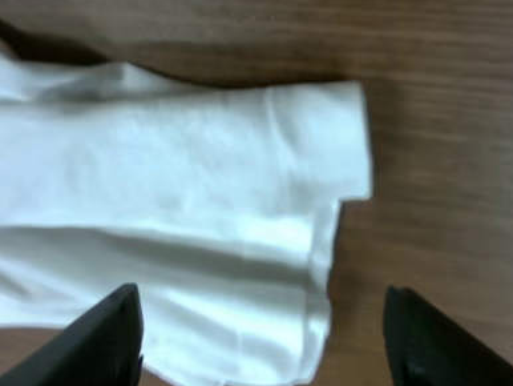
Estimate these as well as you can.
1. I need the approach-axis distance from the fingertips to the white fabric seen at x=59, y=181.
5.8 centimetres
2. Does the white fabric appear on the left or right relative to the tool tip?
left
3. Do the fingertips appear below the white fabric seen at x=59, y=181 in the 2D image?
yes
